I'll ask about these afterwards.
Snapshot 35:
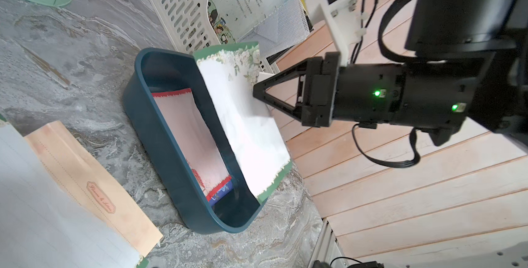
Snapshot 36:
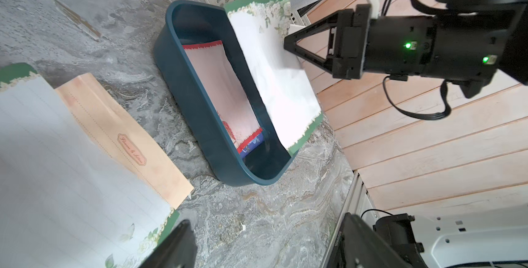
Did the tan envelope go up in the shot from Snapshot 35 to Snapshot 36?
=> yes
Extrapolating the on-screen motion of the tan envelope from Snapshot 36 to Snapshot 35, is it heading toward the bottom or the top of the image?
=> the bottom
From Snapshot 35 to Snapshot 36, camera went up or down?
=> down
